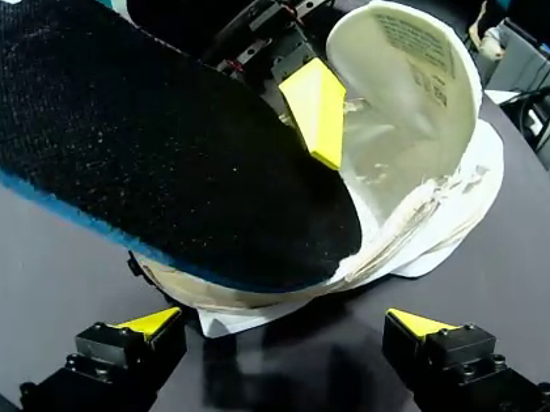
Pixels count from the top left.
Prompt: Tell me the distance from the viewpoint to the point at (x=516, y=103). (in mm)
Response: The depth is 526 mm.

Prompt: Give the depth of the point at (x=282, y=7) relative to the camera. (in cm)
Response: The point at (x=282, y=7) sits about 11.7 cm away.

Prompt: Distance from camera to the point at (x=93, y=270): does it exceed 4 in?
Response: yes

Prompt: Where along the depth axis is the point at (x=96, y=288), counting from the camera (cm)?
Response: It's about 18.4 cm away.

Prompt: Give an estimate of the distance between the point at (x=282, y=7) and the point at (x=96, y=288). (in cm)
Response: About 23.4 cm.

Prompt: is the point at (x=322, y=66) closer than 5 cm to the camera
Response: no

